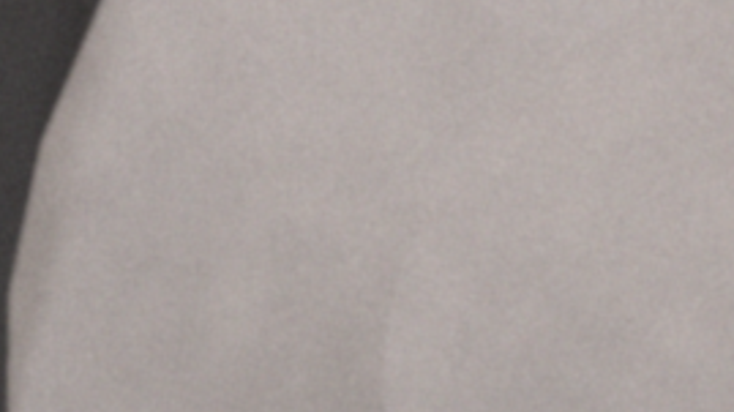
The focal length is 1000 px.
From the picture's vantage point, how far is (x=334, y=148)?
10.0 cm

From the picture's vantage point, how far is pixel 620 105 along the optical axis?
0.104 metres

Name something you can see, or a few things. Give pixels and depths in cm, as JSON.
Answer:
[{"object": "plate", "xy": [683, 236], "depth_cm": 10.8}]

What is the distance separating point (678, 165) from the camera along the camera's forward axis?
0.348 ft

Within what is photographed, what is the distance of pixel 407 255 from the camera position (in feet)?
0.357

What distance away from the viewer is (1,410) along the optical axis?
0.387 feet
